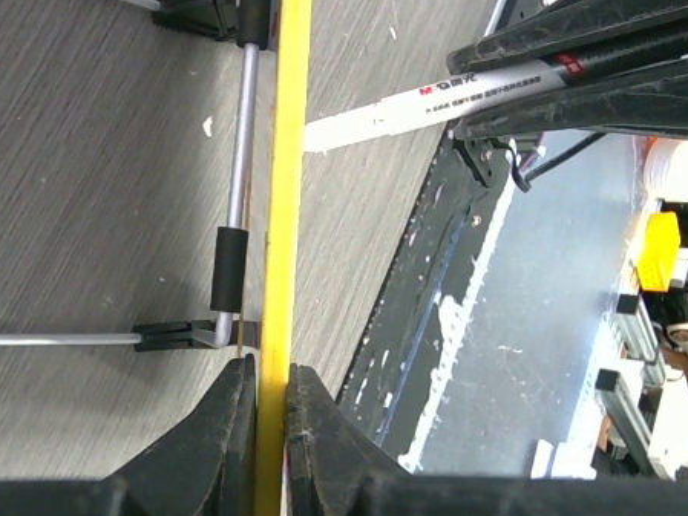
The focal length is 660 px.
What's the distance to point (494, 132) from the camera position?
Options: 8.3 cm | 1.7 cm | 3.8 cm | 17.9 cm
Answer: 17.9 cm
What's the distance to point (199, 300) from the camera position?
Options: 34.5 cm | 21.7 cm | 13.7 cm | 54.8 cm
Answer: 34.5 cm
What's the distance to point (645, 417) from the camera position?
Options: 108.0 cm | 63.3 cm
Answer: 108.0 cm
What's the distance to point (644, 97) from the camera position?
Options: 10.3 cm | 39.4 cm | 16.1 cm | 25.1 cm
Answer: 16.1 cm
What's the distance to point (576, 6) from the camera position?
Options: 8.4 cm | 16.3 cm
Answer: 16.3 cm
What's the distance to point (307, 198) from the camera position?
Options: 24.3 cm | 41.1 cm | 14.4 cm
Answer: 41.1 cm
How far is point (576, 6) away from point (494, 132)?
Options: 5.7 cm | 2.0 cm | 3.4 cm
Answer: 3.4 cm
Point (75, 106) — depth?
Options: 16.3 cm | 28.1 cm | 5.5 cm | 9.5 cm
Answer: 28.1 cm
